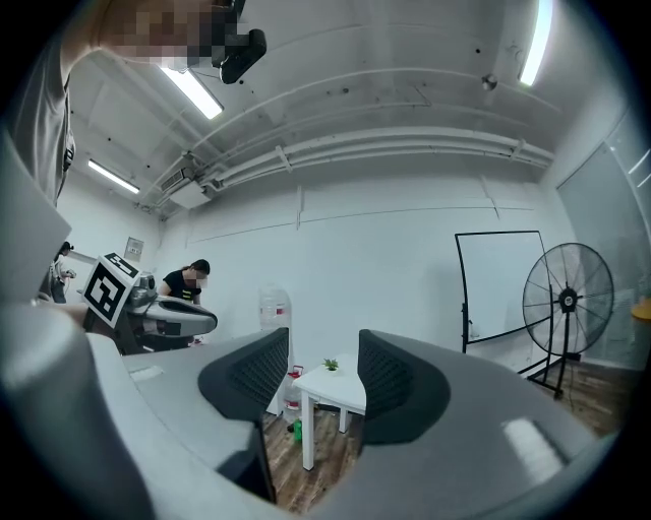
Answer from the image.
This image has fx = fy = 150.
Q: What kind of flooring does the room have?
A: Brown wood-look planks
Q: Is the table at pixel [344, 391] nearer to the point the photo was taken from than pixel [431, 289]? Write 1 for yes and 0 for no.
A: 1
Q: From the camera, how far is pixel [350, 177]?
A: 1.84 m
Q: What is the depth value of pixel [245, 276]?
A: 1.86 m
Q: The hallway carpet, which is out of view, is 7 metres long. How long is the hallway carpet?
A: The hallway carpet is 7 metres long.
Q: Report the depth value at pixel [406, 177].
A: 1.62 m
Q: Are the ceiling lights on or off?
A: The ceiling lights are on.
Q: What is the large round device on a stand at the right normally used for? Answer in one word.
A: Cooling
